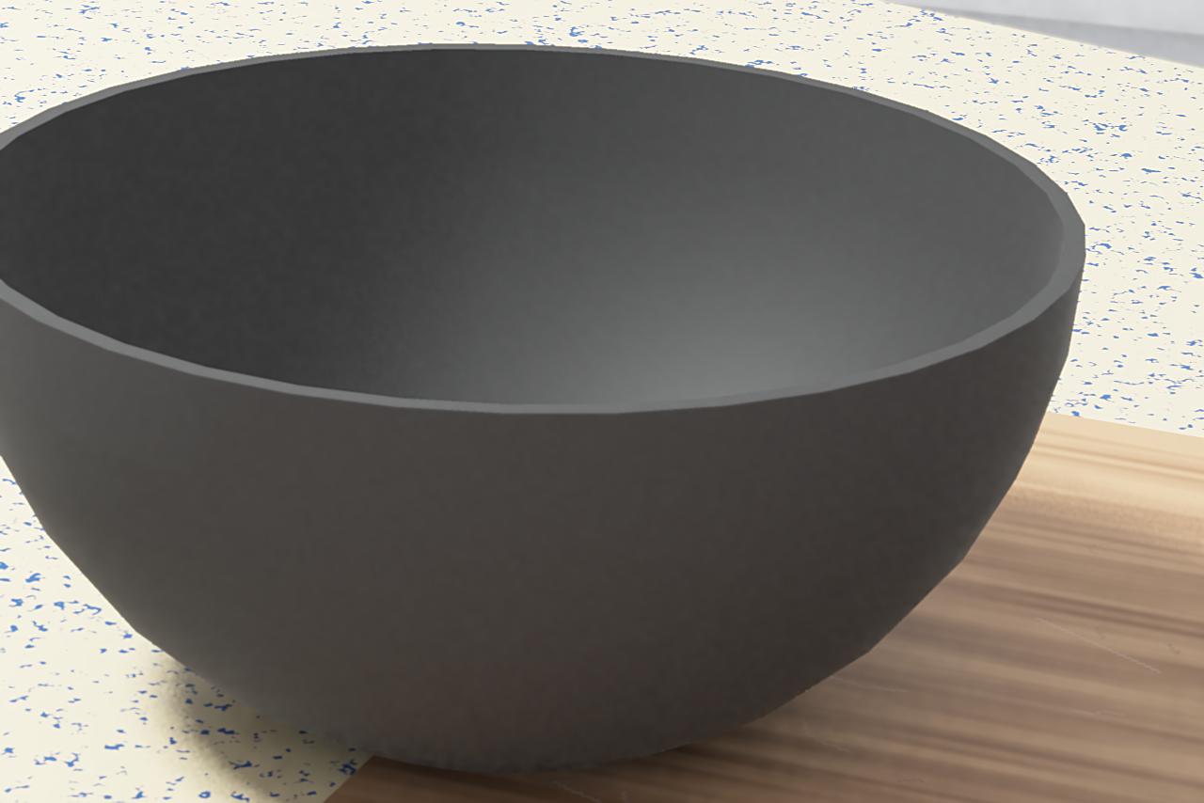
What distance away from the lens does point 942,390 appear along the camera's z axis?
61.2 centimetres

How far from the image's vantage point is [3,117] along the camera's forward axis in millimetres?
918

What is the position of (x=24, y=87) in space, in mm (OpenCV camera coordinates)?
(-112, -61, 936)

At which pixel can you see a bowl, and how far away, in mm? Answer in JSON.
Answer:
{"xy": [519, 292], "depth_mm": 735}

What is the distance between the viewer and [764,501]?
602mm

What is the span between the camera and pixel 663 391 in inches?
28.65

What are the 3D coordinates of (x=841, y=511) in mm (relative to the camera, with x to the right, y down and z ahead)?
(30, 14, 610)

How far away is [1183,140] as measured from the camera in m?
0.928

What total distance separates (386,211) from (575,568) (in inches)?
5.68

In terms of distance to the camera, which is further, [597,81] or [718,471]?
[597,81]

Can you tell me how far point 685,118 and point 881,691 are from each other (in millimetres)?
99

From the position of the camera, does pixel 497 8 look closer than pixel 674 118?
No

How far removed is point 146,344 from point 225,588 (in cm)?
10.1

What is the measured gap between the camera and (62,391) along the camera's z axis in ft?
2.015

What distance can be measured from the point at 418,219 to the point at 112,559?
4.78 inches

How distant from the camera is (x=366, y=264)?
0.731 m

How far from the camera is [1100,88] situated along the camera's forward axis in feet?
3.143

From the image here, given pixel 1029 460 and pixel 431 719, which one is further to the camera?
pixel 1029 460
